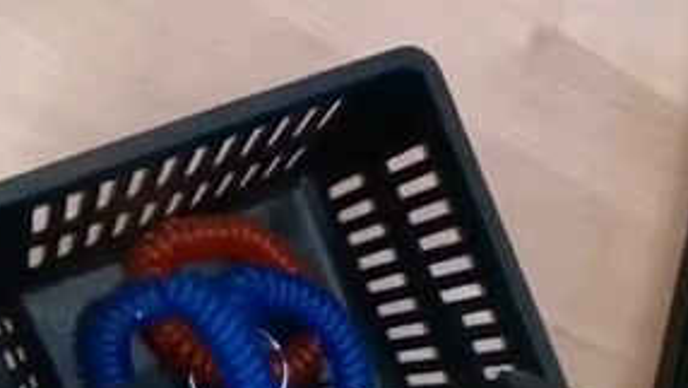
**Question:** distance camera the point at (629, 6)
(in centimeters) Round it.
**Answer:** 29 centimeters.

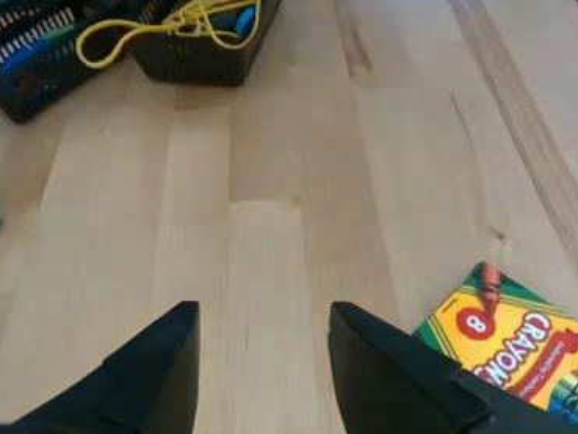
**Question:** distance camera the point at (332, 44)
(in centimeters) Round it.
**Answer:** 44 centimeters.

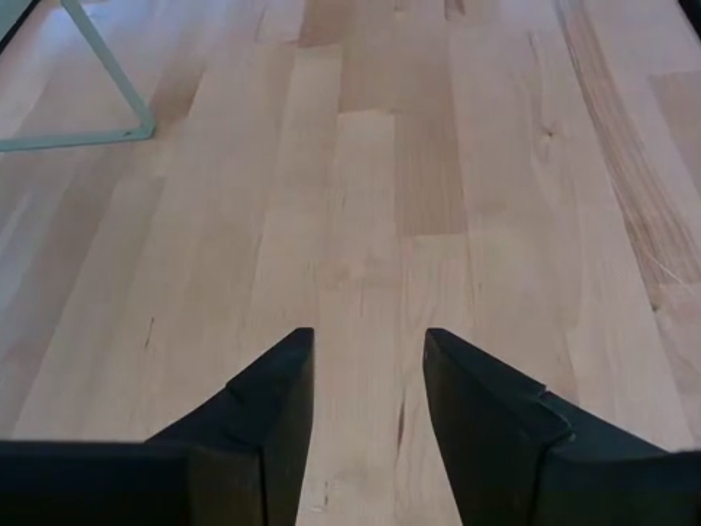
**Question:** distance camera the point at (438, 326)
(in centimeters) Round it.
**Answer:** 28 centimeters.

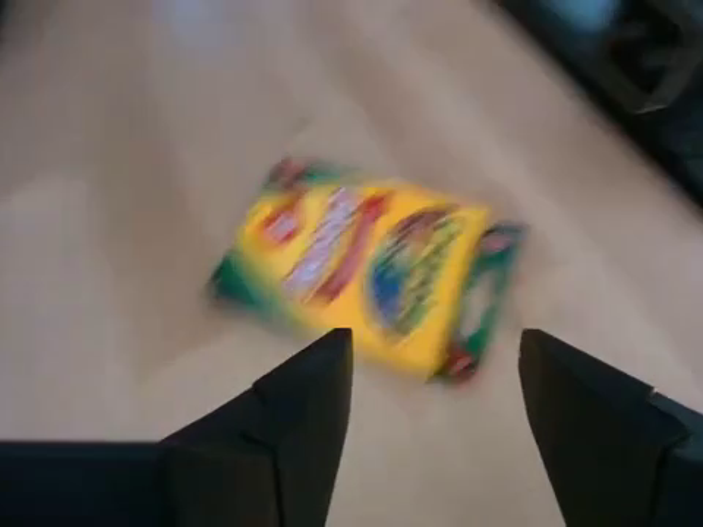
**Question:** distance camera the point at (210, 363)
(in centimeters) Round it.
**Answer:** 19 centimeters.

